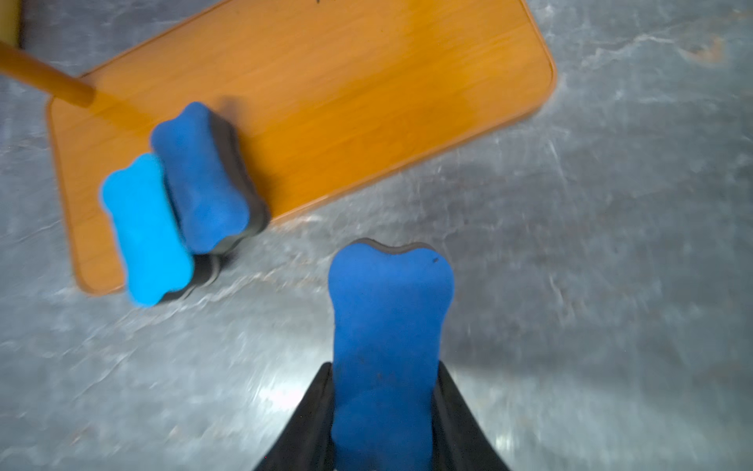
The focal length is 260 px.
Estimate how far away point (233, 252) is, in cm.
15.9
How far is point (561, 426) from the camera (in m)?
0.129
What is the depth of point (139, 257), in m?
0.132
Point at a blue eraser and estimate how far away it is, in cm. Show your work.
Location: (158, 260)
Endpoints: (124, 169), (166, 293)
Apparent size = √((166 − 124)² + (293 − 169)²) = 131 px
True size ≈ 6.6 cm
Depth = focal length × true size ÷ apparent size = 260 × 6.6 ÷ 131 = 13.1 cm
